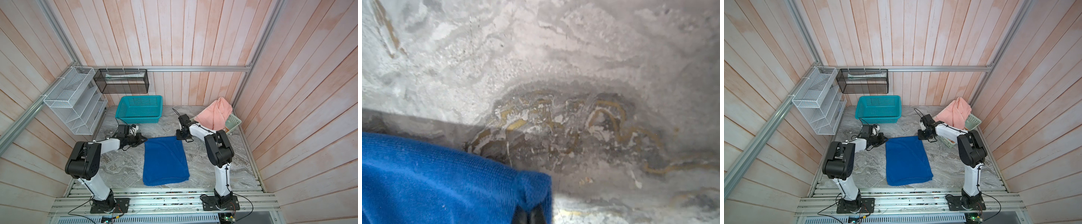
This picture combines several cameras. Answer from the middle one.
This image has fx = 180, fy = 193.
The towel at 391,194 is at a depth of 13 centimeters.
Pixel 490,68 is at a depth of 11 centimeters.
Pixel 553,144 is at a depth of 11 centimeters.
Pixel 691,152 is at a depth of 10 centimeters.
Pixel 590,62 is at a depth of 10 centimeters.
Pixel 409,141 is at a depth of 12 centimeters.
